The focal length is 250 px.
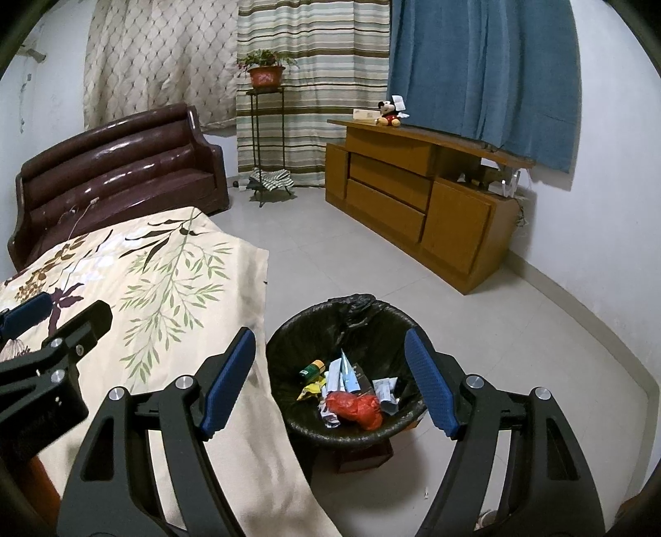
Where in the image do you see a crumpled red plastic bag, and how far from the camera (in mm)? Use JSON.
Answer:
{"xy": [355, 407], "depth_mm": 306}

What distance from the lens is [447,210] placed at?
1.083m

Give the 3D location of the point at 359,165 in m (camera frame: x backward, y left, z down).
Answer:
(-1.537, -0.181, -0.645)

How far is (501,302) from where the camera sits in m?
1.101

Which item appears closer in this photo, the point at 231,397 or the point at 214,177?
the point at 231,397

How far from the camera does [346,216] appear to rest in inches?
72.09

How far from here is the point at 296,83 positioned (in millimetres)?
1790

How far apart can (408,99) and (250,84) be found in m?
1.403

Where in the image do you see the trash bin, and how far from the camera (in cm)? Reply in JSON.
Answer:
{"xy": [285, 397], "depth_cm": 32.1}

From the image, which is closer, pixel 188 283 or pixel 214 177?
pixel 188 283

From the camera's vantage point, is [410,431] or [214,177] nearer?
[410,431]

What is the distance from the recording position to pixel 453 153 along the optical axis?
1058mm

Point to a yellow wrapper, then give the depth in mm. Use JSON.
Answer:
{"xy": [310, 391], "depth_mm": 348}

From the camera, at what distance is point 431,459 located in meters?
0.539

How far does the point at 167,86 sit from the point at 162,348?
8.287 ft

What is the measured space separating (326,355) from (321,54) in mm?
2245

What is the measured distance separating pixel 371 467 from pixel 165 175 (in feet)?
7.547

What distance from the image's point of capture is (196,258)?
328 mm

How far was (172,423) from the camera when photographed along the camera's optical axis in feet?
0.167

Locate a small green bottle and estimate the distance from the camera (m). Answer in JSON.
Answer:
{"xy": [312, 369], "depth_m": 0.390}

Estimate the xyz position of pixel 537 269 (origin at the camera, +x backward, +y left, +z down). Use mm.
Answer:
(-1171, -1252, 19)
